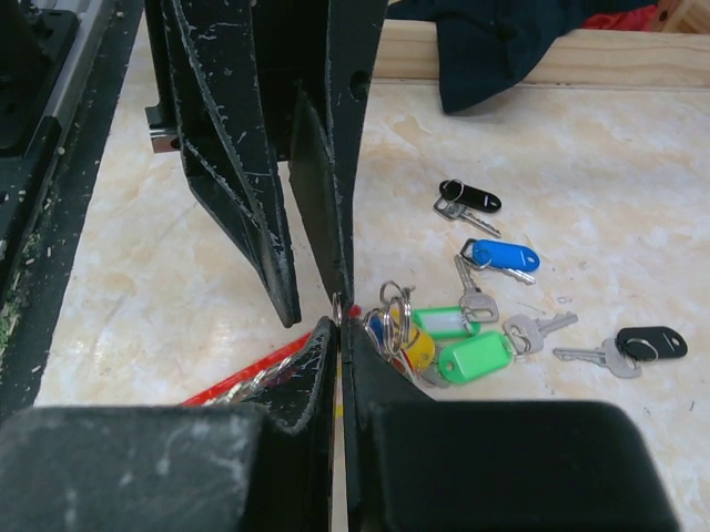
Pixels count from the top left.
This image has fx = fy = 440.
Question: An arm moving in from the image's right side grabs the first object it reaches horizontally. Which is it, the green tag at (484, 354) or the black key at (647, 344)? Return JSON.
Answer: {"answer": "the black key"}

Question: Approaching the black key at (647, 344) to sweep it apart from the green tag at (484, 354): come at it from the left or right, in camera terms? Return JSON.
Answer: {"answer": "left"}

